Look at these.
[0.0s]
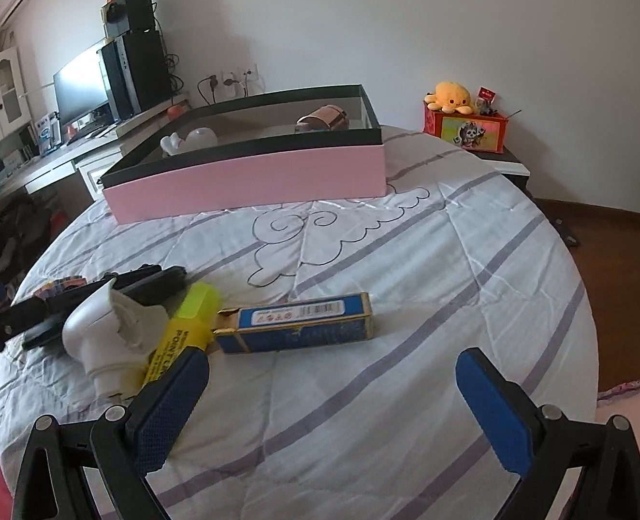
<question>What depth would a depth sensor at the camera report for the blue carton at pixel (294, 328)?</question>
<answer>0.134 metres</answer>
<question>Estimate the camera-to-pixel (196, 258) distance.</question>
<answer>0.208 metres</answer>
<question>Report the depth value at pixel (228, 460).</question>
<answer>0.101 metres</answer>
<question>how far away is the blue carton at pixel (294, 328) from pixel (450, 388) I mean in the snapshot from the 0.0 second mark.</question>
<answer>0.076 metres</answer>
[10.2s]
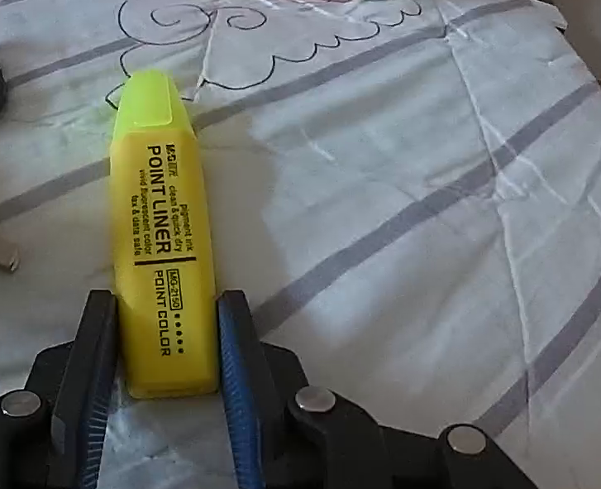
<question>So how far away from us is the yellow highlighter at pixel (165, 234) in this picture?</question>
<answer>0.117 metres</answer>
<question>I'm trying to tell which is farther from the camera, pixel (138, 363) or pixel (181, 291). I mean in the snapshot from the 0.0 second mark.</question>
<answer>Pixel (181, 291)</answer>
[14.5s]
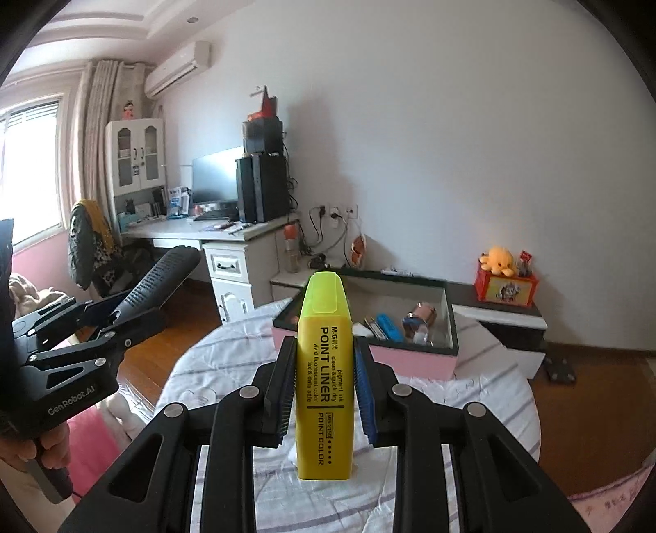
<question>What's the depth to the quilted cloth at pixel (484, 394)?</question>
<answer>0.274 metres</answer>
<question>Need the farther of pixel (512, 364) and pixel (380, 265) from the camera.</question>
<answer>Pixel (380, 265)</answer>
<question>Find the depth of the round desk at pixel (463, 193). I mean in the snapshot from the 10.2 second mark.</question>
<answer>0.160 metres</answer>
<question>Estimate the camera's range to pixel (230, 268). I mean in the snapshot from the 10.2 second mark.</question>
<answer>0.131 metres</answer>
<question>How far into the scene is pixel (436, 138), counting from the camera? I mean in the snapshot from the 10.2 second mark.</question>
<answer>0.174 metres</answer>
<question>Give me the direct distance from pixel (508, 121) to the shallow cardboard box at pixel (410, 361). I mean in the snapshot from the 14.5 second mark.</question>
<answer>1.399 metres</answer>
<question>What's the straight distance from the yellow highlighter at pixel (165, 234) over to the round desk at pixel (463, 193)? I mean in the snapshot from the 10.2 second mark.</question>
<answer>0.097 metres</answer>
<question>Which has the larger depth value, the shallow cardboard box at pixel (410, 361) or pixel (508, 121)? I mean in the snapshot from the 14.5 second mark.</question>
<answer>Pixel (508, 121)</answer>
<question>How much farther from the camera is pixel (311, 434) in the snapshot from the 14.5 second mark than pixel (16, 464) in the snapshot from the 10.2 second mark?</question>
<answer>0.028 metres</answer>
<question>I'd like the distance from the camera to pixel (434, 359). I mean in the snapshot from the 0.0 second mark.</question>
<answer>0.125 metres</answer>
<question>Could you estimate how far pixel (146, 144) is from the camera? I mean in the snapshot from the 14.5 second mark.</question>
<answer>1.646 metres</answer>
